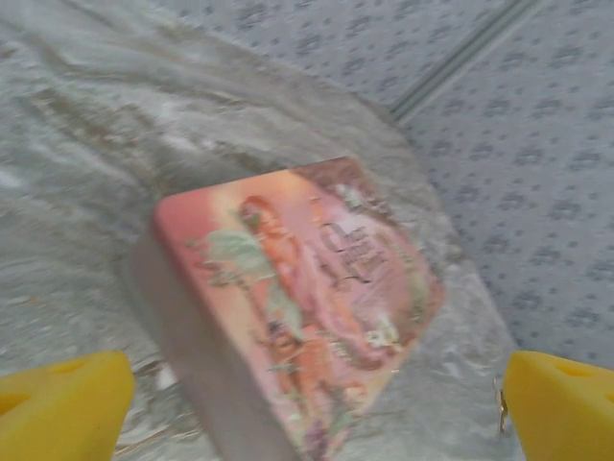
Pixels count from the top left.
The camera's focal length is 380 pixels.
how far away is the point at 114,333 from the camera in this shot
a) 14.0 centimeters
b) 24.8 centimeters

b) 24.8 centimeters

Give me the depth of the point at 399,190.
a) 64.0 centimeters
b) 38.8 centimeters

a) 64.0 centimeters

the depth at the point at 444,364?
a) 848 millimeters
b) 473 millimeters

b) 473 millimeters

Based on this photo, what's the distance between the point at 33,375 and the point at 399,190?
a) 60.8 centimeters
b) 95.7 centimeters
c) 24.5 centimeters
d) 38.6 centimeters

a) 60.8 centimeters

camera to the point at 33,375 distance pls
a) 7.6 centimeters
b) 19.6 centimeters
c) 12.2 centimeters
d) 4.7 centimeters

a) 7.6 centimeters

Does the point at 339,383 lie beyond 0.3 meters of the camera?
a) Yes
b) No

b) No

